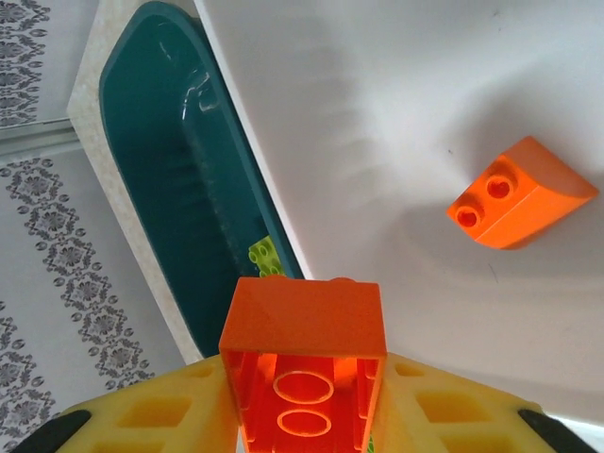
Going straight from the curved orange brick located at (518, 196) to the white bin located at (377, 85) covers 8.6 cm.
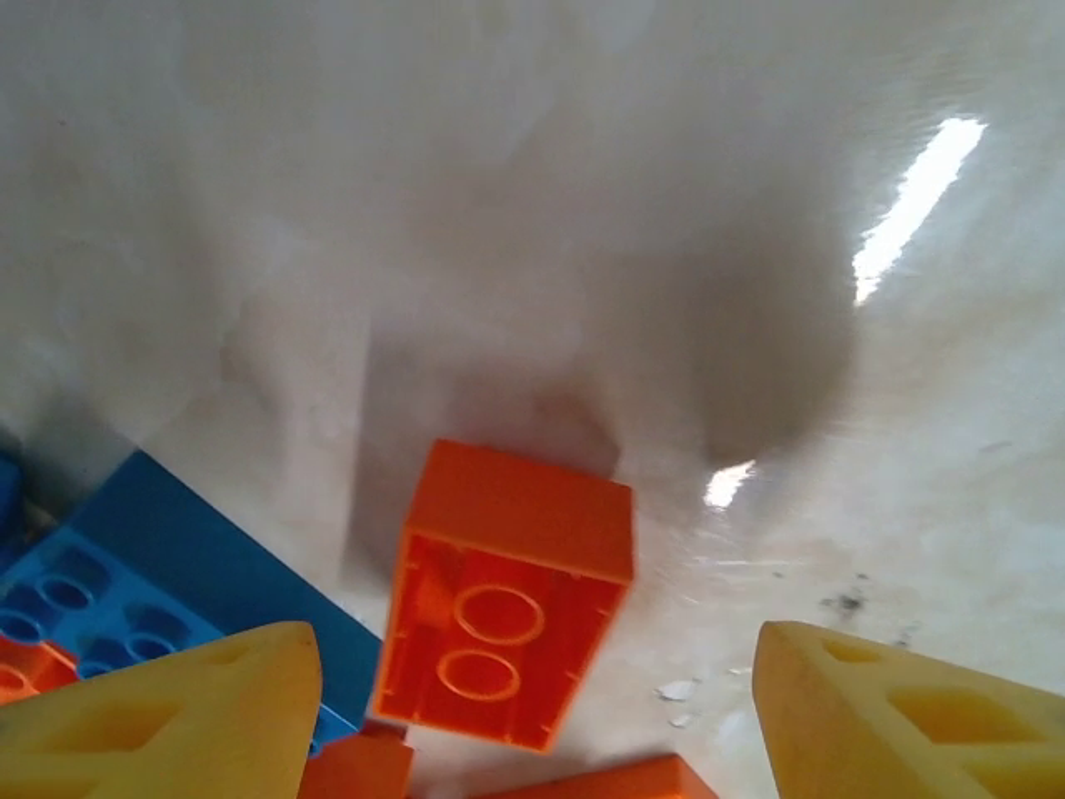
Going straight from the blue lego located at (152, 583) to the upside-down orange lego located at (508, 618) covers 5.8 cm.
